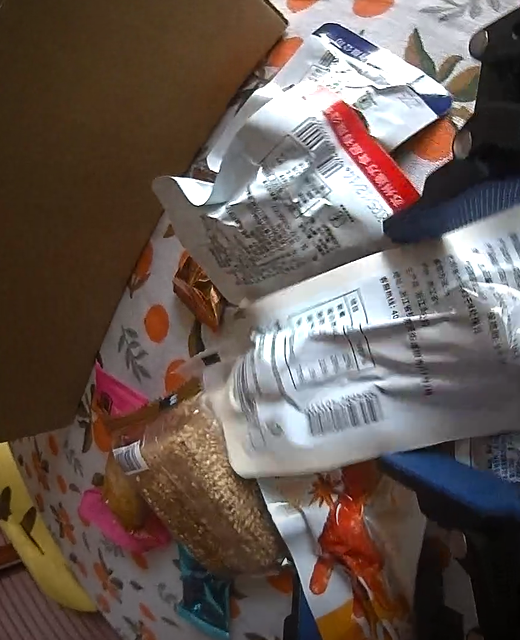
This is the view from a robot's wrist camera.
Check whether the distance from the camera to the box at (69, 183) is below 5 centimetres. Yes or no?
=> No.
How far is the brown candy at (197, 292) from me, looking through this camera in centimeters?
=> 17.0 centimetres.
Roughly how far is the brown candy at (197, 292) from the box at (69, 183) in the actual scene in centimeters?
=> 7.7 centimetres.
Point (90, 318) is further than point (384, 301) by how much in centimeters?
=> 9.9 centimetres.
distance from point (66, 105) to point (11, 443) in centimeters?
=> 42.7 centimetres.
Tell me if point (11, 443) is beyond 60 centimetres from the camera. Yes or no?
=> No.
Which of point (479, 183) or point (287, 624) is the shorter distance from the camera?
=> Point (479, 183).
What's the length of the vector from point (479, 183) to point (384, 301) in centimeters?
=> 4.4 centimetres.
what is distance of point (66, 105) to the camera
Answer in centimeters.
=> 10.9 centimetres.
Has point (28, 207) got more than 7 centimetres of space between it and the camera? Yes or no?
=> Yes.
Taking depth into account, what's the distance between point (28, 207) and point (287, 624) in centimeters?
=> 20.4 centimetres.
